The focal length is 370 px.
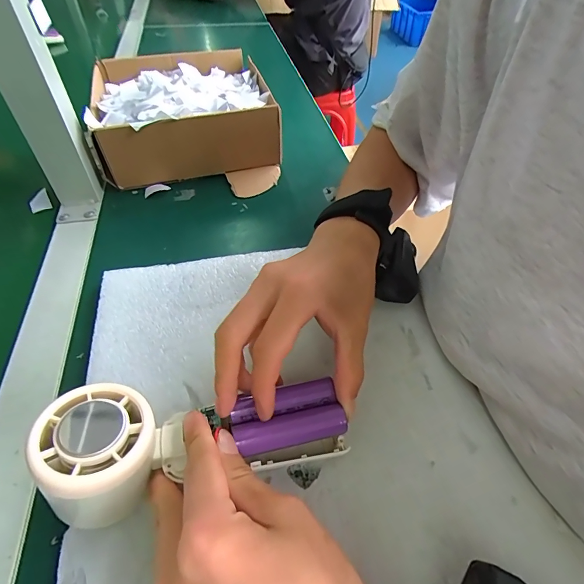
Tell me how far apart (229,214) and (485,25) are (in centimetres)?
27.1

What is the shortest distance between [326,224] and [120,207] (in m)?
0.255

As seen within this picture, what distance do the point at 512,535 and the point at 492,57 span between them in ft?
0.974

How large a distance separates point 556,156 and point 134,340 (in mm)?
289

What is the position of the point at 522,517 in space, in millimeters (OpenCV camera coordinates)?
(129, 126, 208)

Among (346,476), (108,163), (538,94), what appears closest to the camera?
(538,94)

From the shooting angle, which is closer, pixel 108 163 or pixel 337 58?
pixel 108 163

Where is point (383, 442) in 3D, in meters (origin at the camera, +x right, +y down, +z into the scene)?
(0.059, 0.097, 0.240)

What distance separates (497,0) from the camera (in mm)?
233

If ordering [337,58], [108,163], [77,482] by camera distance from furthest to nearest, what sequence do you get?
[337,58] → [108,163] → [77,482]

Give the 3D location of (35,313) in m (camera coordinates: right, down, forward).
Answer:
(-0.206, 0.017, 0.299)

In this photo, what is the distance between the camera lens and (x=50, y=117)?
34.1 cm

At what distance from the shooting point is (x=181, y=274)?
1.073ft

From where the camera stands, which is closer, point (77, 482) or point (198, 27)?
point (77, 482)

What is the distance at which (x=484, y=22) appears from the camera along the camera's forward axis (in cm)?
24.8

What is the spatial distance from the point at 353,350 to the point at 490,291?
93 millimetres

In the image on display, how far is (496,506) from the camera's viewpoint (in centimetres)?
21.2

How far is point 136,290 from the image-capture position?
314mm

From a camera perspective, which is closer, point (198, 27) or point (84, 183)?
point (84, 183)

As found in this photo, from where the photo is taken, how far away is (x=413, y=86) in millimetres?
298

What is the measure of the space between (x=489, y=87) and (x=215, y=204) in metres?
0.275

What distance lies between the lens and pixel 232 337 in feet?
0.700

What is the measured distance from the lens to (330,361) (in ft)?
0.909
